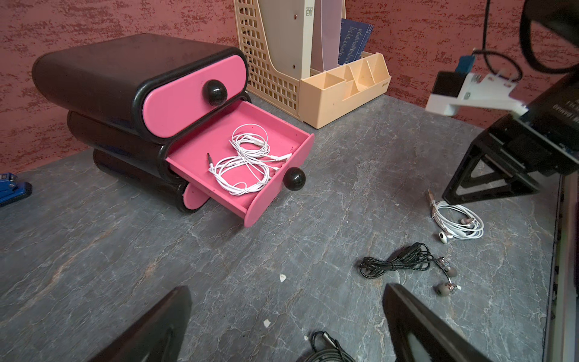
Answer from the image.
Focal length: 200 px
> Should the end effector go left or right so it's aligned with the round black knob at (214,88)?
A. right
B. left
B. left
> How big a vertical shift, in the tool frame, aims the gripper at the round black knob at (214,88)?
A. down by 7 centimeters
B. up by 7 centimeters
B. up by 7 centimeters
> Ignoring left-right and up-down, how far ahead of the fingers along the tool axis is the round black knob at (214,88)?
A. 13 centimeters
B. 21 centimeters
B. 21 centimeters
